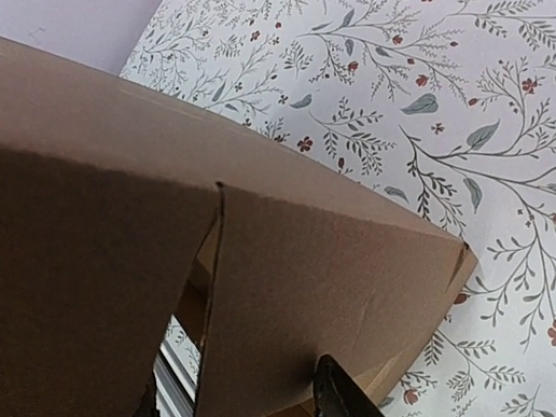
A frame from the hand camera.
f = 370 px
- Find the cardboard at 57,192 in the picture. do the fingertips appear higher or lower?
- lower
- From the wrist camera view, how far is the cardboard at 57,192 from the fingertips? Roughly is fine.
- approx 8cm
